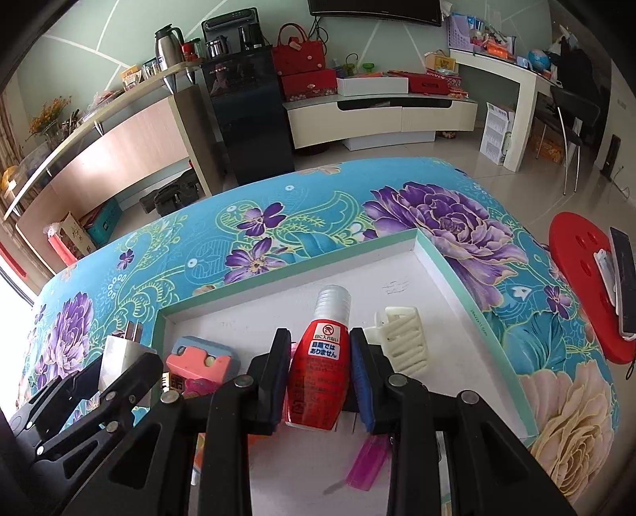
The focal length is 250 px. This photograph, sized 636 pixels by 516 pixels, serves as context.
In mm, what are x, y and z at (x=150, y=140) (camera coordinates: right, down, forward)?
(-929, -743, 975)

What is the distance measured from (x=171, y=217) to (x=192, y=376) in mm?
300

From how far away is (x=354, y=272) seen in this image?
0.25 metres

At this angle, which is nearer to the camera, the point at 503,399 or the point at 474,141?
the point at 503,399

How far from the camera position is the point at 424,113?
3.743 feet

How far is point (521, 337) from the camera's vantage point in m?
0.17

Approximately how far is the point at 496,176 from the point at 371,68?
1.04 m

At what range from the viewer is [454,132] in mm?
1367

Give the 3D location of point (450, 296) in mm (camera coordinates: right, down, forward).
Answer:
(126, 22, 204)

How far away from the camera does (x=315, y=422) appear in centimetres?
8.8

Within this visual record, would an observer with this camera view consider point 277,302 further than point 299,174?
No

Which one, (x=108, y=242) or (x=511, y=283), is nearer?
(x=511, y=283)

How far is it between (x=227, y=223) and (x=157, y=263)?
12.2 cm

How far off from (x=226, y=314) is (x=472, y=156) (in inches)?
67.15

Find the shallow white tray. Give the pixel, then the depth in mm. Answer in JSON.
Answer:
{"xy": [437, 274], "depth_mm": 219}

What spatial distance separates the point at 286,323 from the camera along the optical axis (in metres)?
0.22

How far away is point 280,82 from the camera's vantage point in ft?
3.29

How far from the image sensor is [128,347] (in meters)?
0.12

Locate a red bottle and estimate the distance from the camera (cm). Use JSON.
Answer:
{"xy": [318, 377], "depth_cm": 9.7}
